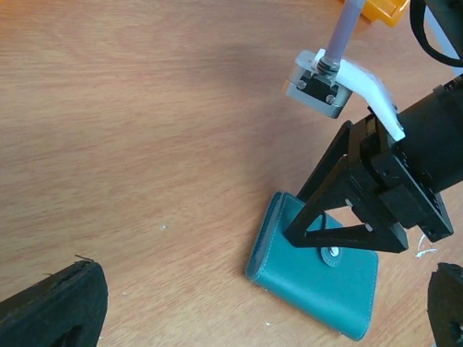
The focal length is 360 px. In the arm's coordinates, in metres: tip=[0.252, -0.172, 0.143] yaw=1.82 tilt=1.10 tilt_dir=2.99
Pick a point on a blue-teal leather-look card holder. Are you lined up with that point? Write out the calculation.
Blue-teal leather-look card holder: at (329, 282)
Where the gripper would land if lowered straight down: (111, 317)
Error right in the image ≈ 0.142 m
Error up in the image ≈ 0.032 m
Image right, in the arm's axes = (cos(yaw), sin(yaw)) = (cos(1.82), sin(1.82)) = (-0.247, 0.969)
Image up, in the arm's axes = (-sin(yaw), cos(yaw)) = (-0.969, -0.247)
Move = error right × image right + error up × image up = 0.142 × (-0.247, 0.969) + 0.032 × (-0.969, -0.247) = (-0.066, 0.130) m
New position = tip + move = (0.252, -0.172) + (-0.066, 0.130) = (0.186, -0.042) m
Distance to move = √((-0.066)² + 0.130²) = 0.146 m
Lined up (within 0.02 m)? 0.146 ≥ 0.02, so no
